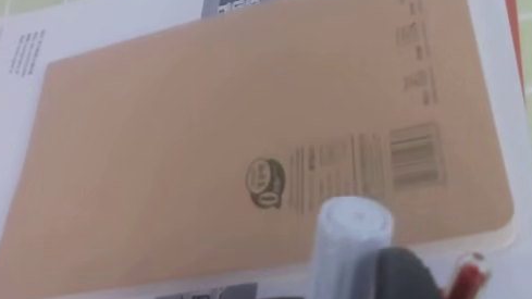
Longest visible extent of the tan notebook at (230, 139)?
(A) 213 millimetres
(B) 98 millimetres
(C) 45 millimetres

A

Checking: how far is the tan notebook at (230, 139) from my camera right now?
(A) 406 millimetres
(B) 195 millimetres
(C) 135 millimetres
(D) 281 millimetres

D

